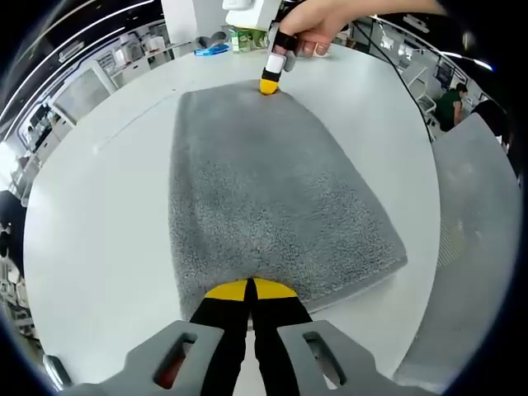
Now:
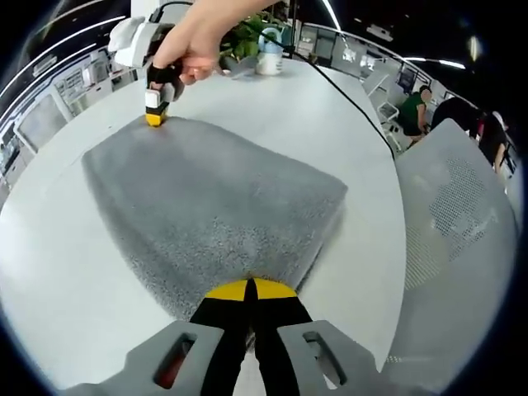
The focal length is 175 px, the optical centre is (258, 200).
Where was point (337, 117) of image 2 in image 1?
[383, 100]
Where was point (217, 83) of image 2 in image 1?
hidden
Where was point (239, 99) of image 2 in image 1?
[298, 75]
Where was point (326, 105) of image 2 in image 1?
[372, 89]
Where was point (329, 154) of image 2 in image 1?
[380, 128]
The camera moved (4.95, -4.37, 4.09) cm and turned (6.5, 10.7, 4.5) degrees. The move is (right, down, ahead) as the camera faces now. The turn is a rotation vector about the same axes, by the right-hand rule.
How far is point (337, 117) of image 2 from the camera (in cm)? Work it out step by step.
Match in image 1: (383, 100)
Lens distortion: too large to triangulate
Depth by eye ~ 33.6 cm
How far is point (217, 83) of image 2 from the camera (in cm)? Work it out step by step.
Match in image 1: hidden, so can't triangulate
Depth by eye ~ 44.2 cm
